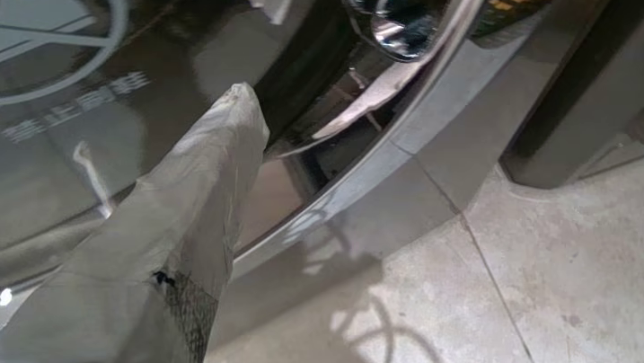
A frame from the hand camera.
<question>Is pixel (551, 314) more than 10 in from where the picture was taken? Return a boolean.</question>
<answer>true</answer>
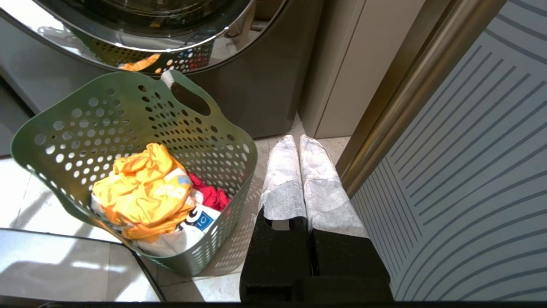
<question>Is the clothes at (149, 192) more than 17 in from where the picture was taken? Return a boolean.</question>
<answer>true</answer>
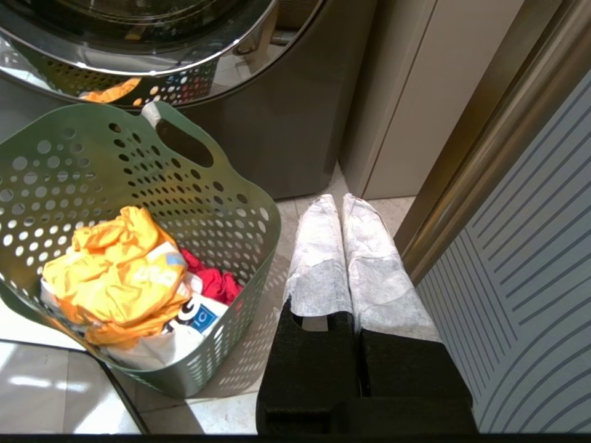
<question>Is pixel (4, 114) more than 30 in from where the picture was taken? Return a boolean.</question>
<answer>false</answer>
